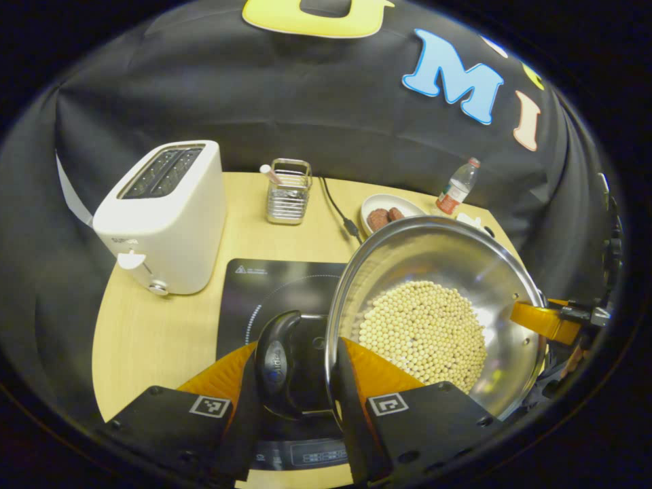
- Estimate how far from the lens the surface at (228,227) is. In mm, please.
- The surface at (228,227) lies at roughly 391 millimeters from the camera.
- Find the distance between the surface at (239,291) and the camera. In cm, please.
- The surface at (239,291) is at a depth of 26.5 centimeters.
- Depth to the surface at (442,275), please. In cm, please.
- The z-distance from the camera to the surface at (442,275) is 24.9 centimeters.
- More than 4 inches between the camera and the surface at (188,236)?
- yes
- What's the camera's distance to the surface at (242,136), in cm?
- The distance from the camera to the surface at (242,136) is 42.6 centimeters.
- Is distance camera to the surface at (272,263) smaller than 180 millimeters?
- no
